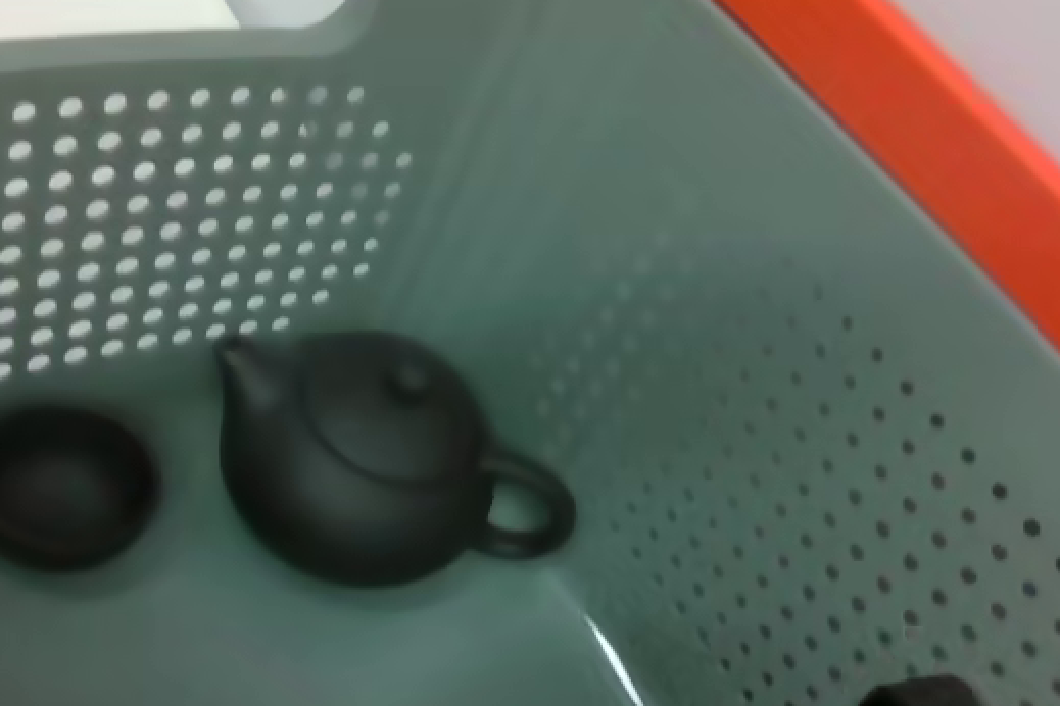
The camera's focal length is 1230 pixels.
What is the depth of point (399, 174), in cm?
33.5
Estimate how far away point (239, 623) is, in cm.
33.8
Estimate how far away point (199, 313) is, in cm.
33.7
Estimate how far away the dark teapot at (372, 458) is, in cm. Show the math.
Actual span ≈ 8.4 cm
Edges: (221, 464), (513, 453)
Span in pixels = √((513 − 221)² + (464 − 453)²) = 292 px
Distance from the camera = focal length × actual span ÷ span in pixels = 1230 × 8.4 ÷ 292 = 35.4 cm
